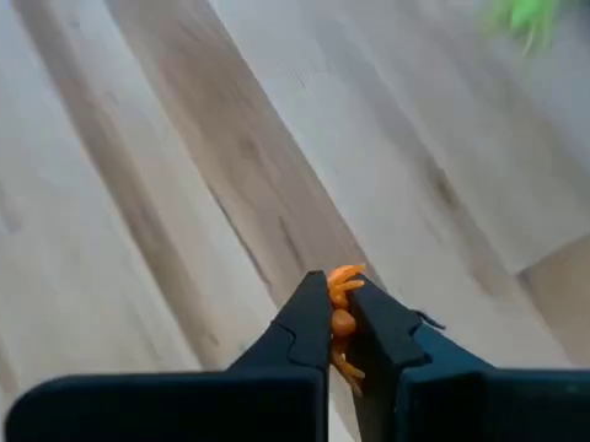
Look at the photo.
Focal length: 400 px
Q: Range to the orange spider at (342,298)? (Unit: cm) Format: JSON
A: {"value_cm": 8.9}
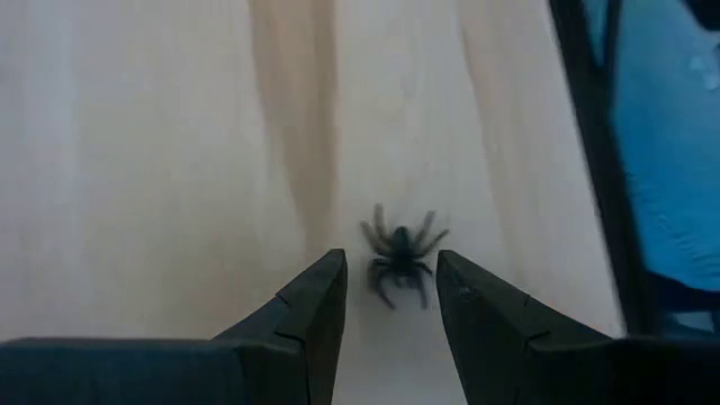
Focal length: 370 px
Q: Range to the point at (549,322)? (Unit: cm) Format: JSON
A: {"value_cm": 6.5}
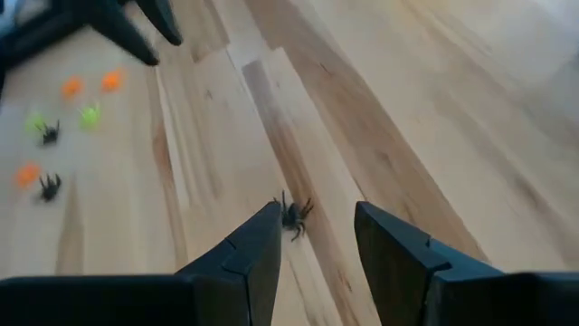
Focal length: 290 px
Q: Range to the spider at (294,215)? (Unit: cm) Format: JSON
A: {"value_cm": 20.4}
